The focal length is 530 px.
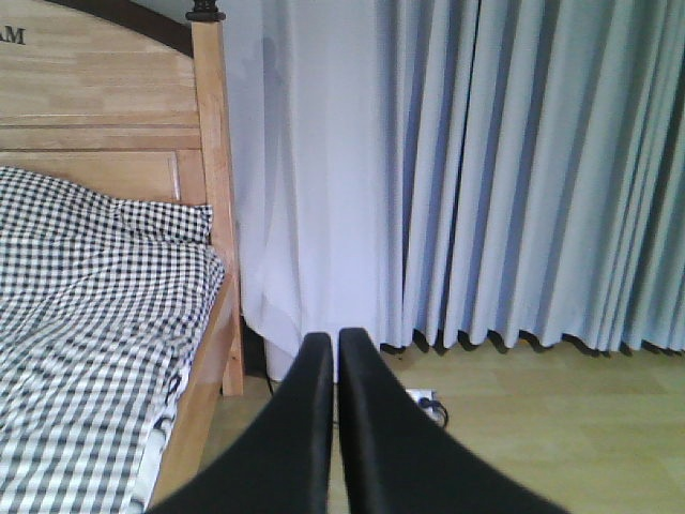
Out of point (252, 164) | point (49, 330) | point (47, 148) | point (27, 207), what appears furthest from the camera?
point (252, 164)

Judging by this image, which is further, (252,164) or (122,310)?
(252,164)

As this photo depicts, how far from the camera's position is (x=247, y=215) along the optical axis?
4.769ft

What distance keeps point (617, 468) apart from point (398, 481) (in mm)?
1554

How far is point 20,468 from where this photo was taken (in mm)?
591

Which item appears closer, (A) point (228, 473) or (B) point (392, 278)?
(A) point (228, 473)

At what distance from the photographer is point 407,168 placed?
1539mm

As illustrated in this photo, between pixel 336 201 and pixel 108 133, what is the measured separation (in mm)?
591

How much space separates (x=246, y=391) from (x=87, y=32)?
103.7 cm

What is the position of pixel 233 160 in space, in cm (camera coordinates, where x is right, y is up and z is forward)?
(-25.8, 20.0, 142.8)

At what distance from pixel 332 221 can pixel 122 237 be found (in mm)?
535

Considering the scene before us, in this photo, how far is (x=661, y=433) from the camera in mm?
1452

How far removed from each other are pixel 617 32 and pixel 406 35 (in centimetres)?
57.7

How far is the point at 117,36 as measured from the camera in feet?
3.953

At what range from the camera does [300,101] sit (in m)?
1.333

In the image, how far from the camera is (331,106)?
137.9 centimetres

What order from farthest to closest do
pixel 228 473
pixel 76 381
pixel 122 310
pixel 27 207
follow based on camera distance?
pixel 27 207, pixel 122 310, pixel 76 381, pixel 228 473

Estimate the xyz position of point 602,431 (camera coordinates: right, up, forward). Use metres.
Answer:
(0.739, -0.534, 1.458)

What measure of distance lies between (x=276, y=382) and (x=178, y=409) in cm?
79.4

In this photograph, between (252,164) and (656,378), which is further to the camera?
(656,378)

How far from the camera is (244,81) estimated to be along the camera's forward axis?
1382 millimetres

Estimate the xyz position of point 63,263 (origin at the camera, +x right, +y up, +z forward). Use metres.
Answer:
(-0.555, -0.061, 1.118)

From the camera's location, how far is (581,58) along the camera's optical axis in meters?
1.494
